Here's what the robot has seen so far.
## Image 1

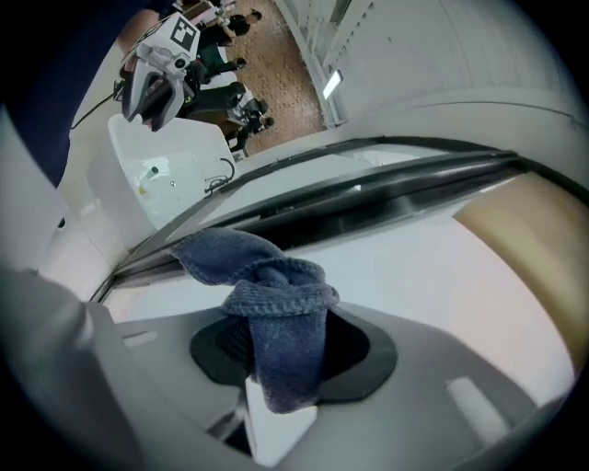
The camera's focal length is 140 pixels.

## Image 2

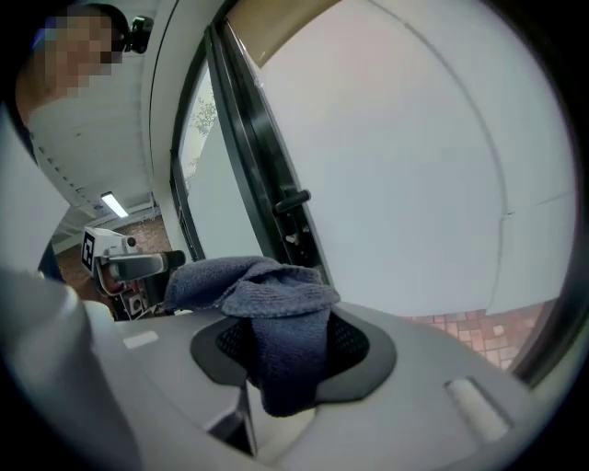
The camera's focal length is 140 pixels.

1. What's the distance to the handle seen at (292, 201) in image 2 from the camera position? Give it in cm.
About 31.2 cm.
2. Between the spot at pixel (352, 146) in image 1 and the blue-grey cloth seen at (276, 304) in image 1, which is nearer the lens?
The blue-grey cloth seen at (276, 304) in image 1.
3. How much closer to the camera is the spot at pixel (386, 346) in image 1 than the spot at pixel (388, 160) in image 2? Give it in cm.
17.5 cm.
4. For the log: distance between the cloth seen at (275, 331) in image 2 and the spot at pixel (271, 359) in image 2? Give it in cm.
About 1.8 cm.
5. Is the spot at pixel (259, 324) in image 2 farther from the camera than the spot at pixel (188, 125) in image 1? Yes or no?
No.
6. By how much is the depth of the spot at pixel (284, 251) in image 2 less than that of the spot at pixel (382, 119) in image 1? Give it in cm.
100.9 cm.
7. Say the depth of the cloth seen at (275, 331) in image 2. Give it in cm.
About 7.1 cm.
